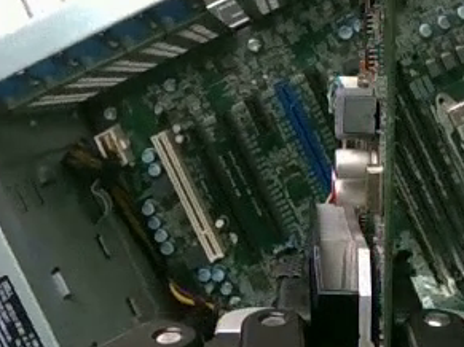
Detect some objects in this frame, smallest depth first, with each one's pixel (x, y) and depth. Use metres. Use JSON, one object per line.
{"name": "white expansion slot", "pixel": [198, 217], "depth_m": 0.385}
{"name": "blue expansion slot", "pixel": [297, 116], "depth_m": 0.390}
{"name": "black RAM slot", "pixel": [268, 215], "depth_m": 0.395}
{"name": "black RAM slot", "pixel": [225, 196], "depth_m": 0.396}

